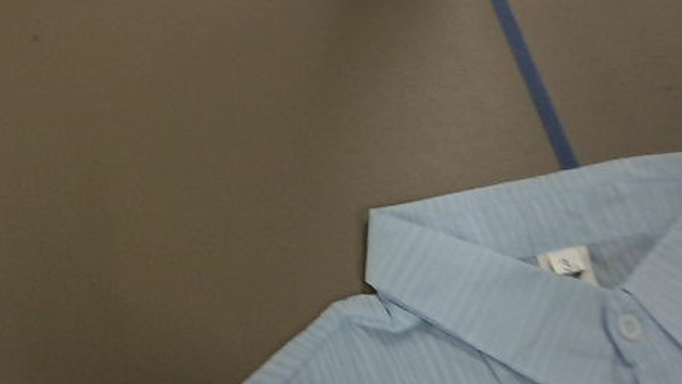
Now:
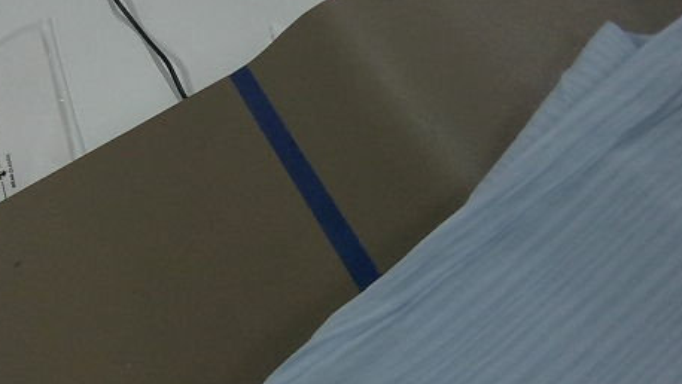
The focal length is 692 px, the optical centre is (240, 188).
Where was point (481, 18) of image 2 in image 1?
out of view
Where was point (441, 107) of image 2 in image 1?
out of view
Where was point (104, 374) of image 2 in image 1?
out of view
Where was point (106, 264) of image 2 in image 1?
out of view
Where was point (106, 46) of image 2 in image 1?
out of view
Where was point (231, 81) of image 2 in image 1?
out of view
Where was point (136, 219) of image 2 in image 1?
out of view
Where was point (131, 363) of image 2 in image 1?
out of view
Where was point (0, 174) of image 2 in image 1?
out of view
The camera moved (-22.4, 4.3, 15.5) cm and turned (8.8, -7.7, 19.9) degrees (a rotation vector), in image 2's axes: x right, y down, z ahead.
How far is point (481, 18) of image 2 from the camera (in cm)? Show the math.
In image 1: out of view, so can't triangulate
Estimated depth ~ 31.2 cm
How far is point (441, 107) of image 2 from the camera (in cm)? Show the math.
In image 1: out of view, so can't triangulate
Estimated depth ~ 29.5 cm
